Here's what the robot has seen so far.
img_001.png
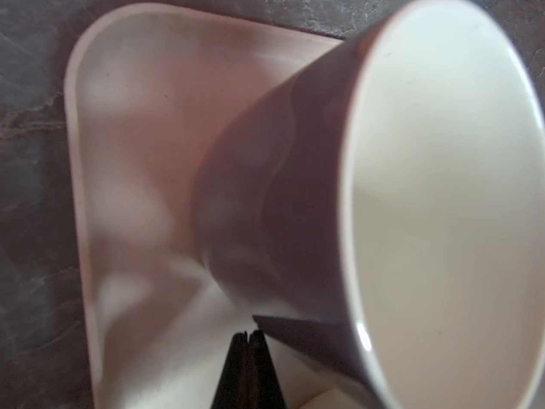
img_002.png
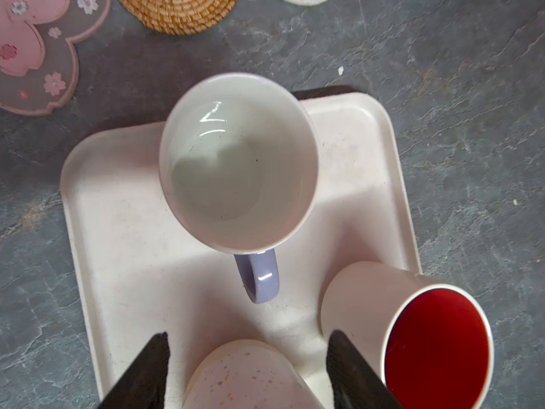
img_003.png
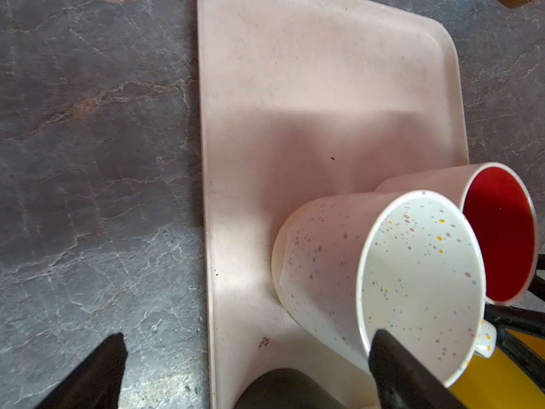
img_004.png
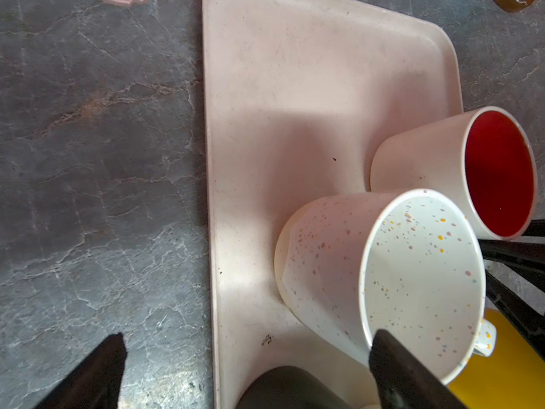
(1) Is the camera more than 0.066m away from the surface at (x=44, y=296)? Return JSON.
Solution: {"estimate": true}
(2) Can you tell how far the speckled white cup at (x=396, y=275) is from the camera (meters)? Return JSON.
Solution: {"estimate_m": 0.211}
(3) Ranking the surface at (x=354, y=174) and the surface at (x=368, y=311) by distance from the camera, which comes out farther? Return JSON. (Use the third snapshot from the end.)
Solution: {"estimate": "surface at (x=354, y=174)"}
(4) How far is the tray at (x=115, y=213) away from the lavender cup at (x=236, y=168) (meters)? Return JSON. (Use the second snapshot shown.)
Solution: {"estimate_m": 0.096}
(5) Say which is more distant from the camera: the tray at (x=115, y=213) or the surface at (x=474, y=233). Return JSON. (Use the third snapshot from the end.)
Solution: {"estimate": "surface at (x=474, y=233)"}
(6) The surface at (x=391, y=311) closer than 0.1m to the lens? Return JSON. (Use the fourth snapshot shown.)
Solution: {"estimate": false}
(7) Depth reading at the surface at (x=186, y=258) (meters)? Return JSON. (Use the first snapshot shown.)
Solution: {"estimate_m": 0.117}
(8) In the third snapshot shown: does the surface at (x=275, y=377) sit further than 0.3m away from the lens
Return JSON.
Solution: {"estimate": false}
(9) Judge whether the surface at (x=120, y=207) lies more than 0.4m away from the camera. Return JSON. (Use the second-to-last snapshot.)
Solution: {"estimate": false}
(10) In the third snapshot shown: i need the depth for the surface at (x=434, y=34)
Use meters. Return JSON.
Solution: {"estimate_m": 0.300}
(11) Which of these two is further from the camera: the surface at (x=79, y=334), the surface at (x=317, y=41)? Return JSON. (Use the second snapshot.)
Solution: {"estimate": "surface at (x=317, y=41)"}
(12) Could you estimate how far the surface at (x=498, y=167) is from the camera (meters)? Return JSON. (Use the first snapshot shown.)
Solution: {"estimate_m": 0.091}
